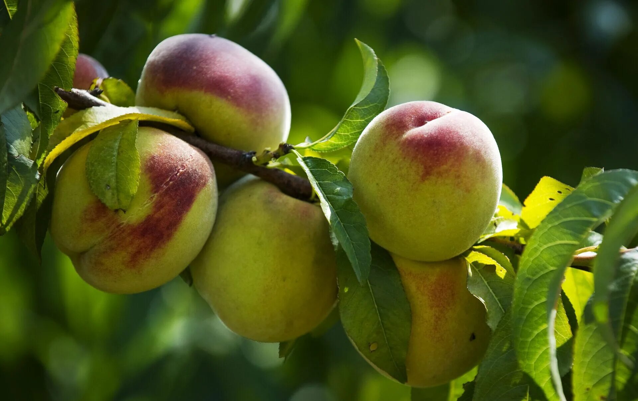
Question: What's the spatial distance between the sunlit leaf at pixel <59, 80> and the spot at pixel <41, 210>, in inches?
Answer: 2.4 inches.

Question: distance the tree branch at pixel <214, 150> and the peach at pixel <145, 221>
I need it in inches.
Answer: 2.2 inches.

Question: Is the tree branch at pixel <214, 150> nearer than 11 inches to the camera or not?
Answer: No.

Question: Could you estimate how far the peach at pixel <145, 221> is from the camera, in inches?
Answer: 14.8 inches.

